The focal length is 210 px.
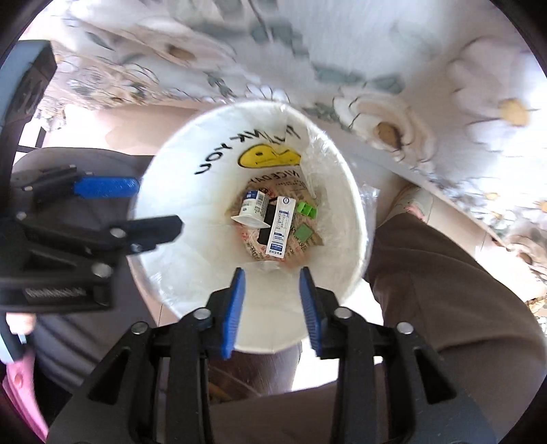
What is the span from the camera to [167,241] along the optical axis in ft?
0.400

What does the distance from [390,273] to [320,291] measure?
19.3 centimetres

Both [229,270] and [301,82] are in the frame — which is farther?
[229,270]

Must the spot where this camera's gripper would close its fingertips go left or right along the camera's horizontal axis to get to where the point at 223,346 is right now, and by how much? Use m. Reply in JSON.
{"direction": "left", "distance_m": 0.018}

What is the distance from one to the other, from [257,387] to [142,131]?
0.784 meters

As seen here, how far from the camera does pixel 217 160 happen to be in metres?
0.289

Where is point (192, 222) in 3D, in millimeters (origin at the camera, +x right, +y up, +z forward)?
(-127, 2, 325)

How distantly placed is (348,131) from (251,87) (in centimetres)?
9.6

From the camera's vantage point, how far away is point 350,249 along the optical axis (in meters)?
0.165

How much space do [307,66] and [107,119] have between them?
0.999 metres

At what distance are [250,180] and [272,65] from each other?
30.5 cm

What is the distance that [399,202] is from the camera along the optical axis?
376mm

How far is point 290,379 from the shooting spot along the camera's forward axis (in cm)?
29.4

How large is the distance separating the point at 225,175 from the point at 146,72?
0.721 feet

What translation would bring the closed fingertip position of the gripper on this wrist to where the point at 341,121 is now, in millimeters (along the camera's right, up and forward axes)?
(58, 123, 25)

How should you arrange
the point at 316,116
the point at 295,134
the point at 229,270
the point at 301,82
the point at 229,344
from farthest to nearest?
the point at 229,270 → the point at 295,134 → the point at 316,116 → the point at 301,82 → the point at 229,344

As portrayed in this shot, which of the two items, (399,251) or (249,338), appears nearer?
(249,338)

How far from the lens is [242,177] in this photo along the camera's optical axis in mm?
378

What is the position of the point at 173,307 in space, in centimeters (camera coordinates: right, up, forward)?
(-10.8, -9.3, 20.3)

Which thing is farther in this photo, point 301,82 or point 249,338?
point 249,338

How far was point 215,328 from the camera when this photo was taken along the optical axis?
72mm

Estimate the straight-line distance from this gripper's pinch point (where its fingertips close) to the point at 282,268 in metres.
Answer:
0.282

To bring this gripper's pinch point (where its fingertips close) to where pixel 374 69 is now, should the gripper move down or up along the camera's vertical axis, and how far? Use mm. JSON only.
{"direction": "up", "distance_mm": 106}

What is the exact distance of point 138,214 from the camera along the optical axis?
22.1cm

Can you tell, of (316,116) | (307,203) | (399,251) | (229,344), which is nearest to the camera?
(229,344)

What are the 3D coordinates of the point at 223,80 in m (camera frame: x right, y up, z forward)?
(-0.043, 0.131, 0.155)

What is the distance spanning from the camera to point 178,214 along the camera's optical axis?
0.294m
